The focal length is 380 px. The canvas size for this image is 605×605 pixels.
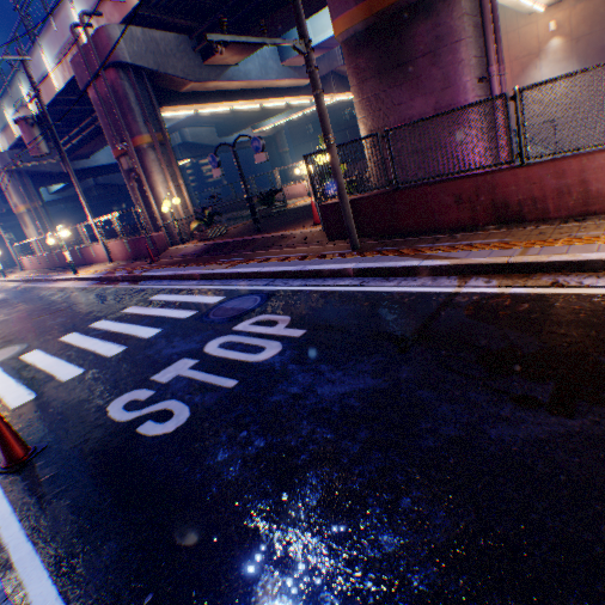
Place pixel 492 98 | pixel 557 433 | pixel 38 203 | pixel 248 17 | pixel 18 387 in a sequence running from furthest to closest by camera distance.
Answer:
pixel 38 203 > pixel 248 17 > pixel 18 387 > pixel 492 98 > pixel 557 433

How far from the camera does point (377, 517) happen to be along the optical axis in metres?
2.51

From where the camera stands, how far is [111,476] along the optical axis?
3.75 metres

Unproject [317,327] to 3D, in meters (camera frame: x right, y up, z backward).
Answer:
(0.23, -0.35, -5.61)

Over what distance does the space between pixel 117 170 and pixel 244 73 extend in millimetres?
23580

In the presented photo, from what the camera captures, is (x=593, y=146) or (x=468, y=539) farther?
(x=593, y=146)

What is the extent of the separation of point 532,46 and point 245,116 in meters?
28.1

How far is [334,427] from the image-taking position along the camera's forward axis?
136 inches

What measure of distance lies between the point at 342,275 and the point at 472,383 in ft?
14.0

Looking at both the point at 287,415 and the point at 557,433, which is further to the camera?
the point at 287,415

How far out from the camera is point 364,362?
4303 mm

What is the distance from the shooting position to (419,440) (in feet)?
9.84

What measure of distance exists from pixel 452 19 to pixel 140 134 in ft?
45.3

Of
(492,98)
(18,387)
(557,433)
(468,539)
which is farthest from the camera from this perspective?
(18,387)

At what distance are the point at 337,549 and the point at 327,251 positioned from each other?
23.6 ft

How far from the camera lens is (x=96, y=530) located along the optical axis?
10.4ft

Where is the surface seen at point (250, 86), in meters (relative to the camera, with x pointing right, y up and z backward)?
(-2.88, 12.16, -21.03)

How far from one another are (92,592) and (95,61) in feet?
64.5

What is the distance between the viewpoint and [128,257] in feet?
62.3

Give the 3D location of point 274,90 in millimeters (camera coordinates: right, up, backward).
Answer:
(-1689, 13099, -22988)

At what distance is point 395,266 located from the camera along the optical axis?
657cm

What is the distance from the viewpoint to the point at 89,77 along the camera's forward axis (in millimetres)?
17021
